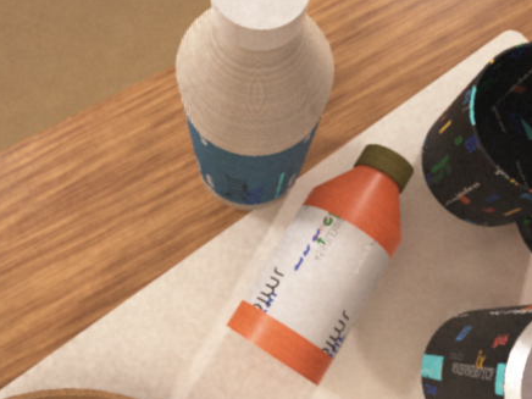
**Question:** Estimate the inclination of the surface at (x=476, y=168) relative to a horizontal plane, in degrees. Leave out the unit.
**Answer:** 90

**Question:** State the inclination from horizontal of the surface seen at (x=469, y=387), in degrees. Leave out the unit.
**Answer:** 90

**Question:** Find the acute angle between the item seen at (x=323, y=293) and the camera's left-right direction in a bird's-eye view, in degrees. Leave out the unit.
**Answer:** 58

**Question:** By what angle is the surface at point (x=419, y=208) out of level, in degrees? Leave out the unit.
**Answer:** 0

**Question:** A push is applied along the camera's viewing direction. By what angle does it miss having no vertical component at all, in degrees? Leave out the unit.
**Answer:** 77

